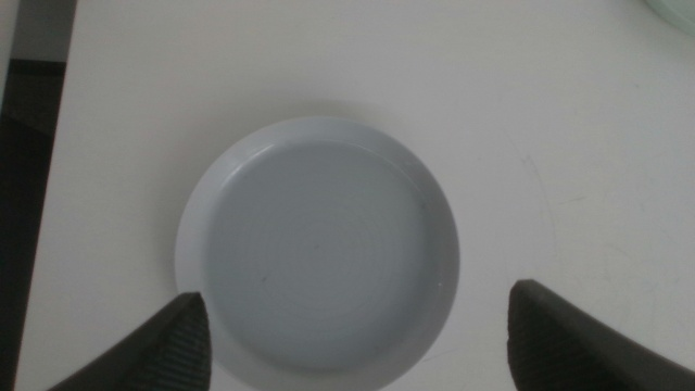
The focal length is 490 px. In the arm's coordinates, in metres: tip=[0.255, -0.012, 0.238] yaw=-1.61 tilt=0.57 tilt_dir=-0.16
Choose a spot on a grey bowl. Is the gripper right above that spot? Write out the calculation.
Grey bowl: pixel (318, 252)
Where the gripper would land: (334, 308)
Offset right in the picture ≈ -0.009 m
Offset up in the picture ≈ 0.037 m
Picture right, in the arm's axes = (cos(yaw), sin(yaw)) = (cos(-1.61), sin(-1.61)) = (-0.039, -0.999)
Picture up, in the arm's axes = (-sin(yaw), cos(yaw)) = (0.999, -0.039)
Move = offset right · picture right + offset up · picture up = -0.009 · (-0.039, -0.999) + 0.037 · (0.999, -0.039) = (0.037, 0.008) m
Goal = tip + move = (0.255, -0.012) + (0.037, 0.008) = (0.292, -0.004) m
Distance to move = √(0.037² + 0.008²) = 0.038 m
Lined up (within 0.02 m)? 0.038 ≥ 0.02, so no
